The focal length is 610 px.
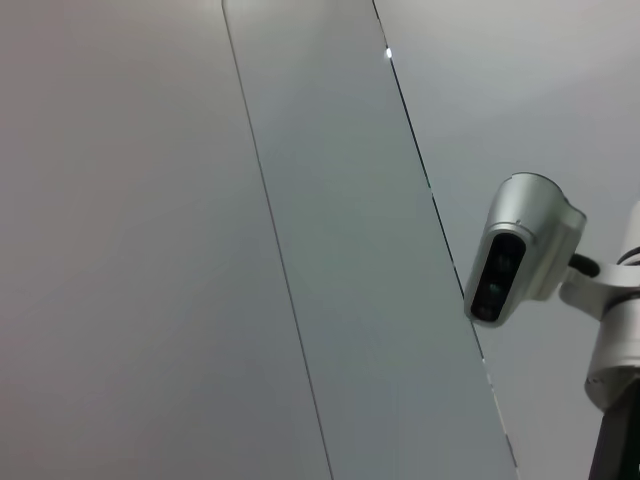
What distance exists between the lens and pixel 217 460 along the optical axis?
0.473m

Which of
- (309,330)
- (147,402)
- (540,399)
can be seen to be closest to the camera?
(147,402)

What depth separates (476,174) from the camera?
88.9cm

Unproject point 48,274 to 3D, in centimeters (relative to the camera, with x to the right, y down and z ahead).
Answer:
(-18.0, 2.2, 41.7)

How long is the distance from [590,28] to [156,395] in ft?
2.376

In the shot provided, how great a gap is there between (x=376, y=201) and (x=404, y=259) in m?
0.086

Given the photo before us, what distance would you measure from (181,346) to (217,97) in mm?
270

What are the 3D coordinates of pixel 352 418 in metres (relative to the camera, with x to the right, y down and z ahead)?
(0.039, 0.177, 0.614)

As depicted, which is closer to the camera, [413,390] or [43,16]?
[43,16]

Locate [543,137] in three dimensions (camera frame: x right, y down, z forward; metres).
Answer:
(0.314, -0.144, 0.839)

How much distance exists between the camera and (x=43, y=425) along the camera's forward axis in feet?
1.252

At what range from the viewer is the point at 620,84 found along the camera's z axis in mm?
792

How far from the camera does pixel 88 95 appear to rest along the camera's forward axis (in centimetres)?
49.6

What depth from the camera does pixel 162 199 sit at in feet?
1.698

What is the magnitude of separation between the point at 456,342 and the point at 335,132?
331 mm

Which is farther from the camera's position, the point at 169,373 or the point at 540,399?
the point at 540,399

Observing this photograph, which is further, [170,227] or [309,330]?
[309,330]

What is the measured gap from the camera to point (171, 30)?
0.603 metres

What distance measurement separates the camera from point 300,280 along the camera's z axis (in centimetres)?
62.4

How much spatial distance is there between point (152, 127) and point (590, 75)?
589 mm

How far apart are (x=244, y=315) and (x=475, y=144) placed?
1.648ft

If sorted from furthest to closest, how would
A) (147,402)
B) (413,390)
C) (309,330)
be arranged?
(413,390), (309,330), (147,402)

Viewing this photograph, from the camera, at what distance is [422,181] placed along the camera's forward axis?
36.60 inches
